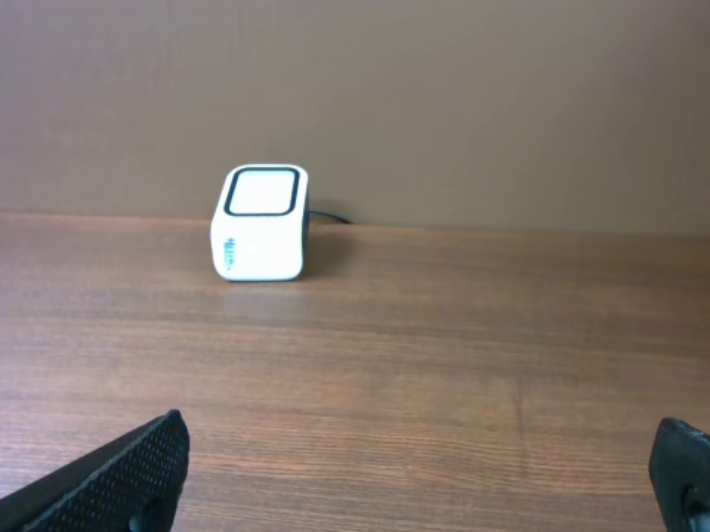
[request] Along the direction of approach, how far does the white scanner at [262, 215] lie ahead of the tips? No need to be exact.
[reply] Around 389 mm forward.
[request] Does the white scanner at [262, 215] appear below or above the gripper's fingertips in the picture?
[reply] In the picture, the white scanner at [262, 215] is above the gripper's fingertips.
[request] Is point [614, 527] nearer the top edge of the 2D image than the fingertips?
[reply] No.
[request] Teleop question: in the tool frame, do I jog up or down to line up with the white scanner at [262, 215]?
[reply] It's down in the gripper's frame.
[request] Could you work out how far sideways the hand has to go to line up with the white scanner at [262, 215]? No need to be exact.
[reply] 162 mm to the left, roughly.
